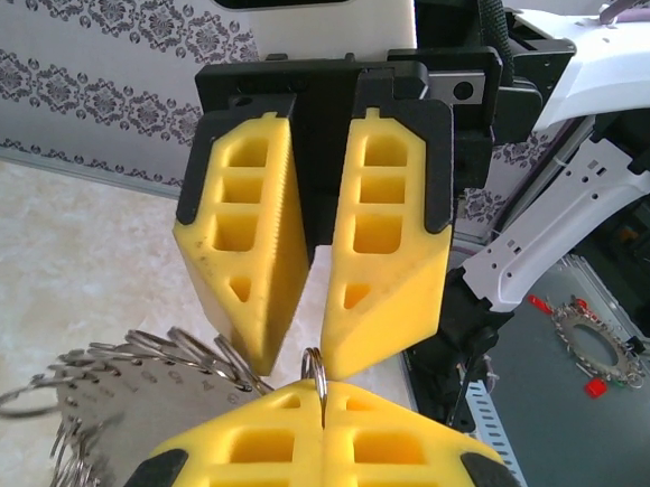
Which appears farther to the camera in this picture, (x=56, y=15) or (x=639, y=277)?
(x=639, y=277)

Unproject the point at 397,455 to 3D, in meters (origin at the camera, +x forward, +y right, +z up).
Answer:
(0.073, 0.012, -0.035)

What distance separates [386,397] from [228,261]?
0.471m

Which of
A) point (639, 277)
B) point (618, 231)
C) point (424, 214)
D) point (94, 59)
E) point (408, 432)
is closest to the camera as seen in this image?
point (408, 432)

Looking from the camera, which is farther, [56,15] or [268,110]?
[56,15]

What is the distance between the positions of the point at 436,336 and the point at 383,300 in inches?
18.64

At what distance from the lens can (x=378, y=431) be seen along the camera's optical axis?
7.1cm

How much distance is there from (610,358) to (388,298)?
83.7 centimetres

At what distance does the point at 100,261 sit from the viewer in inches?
20.23

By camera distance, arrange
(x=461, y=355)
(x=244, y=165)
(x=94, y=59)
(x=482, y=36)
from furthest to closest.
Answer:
(x=94, y=59), (x=461, y=355), (x=482, y=36), (x=244, y=165)

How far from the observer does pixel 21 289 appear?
0.450 meters

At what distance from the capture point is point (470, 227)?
874mm

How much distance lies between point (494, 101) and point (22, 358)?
45.1cm

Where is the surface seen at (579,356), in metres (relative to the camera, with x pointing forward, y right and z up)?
(0.719, 0.417, -0.185)

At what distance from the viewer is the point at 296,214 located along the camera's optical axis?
0.423 ft

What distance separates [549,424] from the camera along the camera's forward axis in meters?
0.592

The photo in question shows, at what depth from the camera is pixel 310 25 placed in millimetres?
133

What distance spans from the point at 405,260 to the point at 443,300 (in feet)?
1.454

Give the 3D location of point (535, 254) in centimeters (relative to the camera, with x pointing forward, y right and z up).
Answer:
(45.2, 21.5, -1.2)

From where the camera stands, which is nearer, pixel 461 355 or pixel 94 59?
pixel 461 355

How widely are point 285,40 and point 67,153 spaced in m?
0.657

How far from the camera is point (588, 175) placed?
0.416 m

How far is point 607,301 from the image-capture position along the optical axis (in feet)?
2.969
